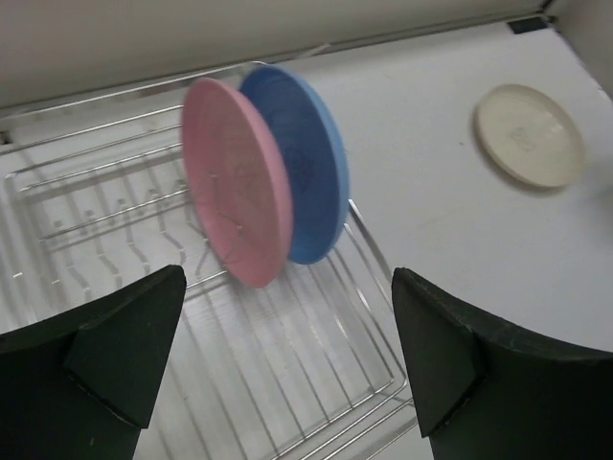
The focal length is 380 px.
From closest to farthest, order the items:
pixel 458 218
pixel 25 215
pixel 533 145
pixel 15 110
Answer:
pixel 25 215 < pixel 15 110 < pixel 458 218 < pixel 533 145

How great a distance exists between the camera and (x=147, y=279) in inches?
4.94

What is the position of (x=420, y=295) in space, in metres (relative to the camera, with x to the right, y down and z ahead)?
(0.036, 0.019, 0.112)

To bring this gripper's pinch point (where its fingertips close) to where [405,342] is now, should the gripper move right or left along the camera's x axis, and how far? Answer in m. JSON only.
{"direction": "right", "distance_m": 0.042}

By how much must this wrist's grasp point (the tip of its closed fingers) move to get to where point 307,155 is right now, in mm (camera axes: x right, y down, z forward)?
(13, -88, 193)

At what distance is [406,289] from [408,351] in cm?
2.0

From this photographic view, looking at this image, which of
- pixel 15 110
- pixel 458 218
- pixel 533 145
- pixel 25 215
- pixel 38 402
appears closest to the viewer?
pixel 38 402

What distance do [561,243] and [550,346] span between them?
0.617 metres

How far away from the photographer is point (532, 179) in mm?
601

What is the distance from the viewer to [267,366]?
419 mm

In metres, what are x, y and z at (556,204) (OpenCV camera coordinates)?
(0.414, -0.047, 0.601)

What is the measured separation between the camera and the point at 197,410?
1.274 feet

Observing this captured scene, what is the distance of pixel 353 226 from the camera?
50.7 cm

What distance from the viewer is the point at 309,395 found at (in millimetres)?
418

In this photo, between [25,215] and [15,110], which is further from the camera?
[15,110]

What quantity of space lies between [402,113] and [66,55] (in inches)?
18.36

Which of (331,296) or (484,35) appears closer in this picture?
(331,296)

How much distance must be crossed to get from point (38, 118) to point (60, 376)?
0.502m

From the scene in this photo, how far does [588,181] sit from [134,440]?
77.1 centimetres

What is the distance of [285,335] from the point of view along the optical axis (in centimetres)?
43.5

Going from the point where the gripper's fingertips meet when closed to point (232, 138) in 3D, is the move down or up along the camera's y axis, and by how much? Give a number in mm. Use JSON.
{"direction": "up", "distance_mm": 103}

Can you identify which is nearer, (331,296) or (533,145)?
(331,296)

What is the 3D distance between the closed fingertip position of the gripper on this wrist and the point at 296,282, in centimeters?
31.4

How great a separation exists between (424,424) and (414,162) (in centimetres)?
50.4

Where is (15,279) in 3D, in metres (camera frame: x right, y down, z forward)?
(-0.300, 0.048, 0.393)

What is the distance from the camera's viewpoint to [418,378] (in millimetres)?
115

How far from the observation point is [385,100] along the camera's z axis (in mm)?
599
